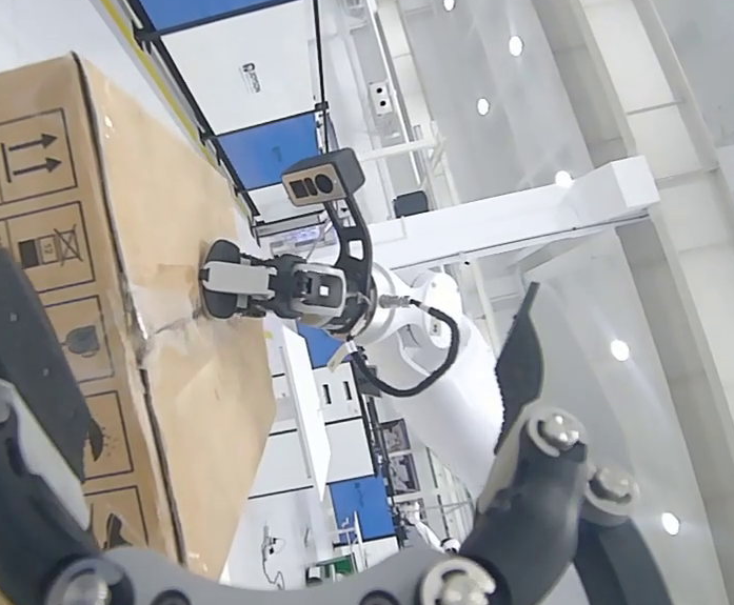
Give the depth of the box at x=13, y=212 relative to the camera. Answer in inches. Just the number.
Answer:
7
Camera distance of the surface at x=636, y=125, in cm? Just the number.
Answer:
539
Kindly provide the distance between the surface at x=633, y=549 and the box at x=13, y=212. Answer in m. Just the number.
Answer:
0.21
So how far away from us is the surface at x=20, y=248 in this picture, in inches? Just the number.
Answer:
7
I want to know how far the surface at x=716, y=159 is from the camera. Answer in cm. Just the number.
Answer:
548
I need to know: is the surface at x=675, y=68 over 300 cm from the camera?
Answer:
yes
